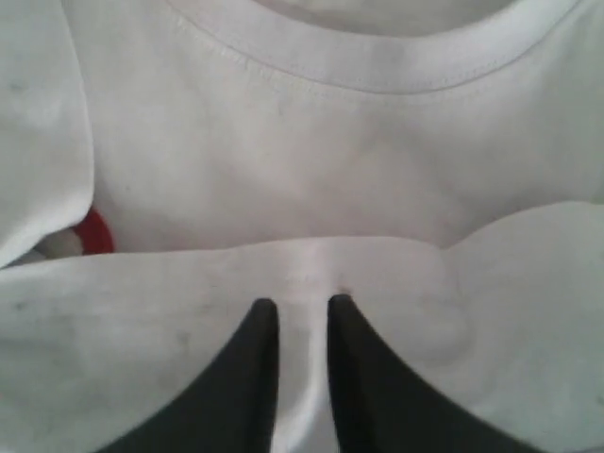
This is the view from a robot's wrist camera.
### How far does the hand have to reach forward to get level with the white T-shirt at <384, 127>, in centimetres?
5 cm

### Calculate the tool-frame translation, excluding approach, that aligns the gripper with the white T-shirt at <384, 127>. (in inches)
Right by 1 in; up by 2 in

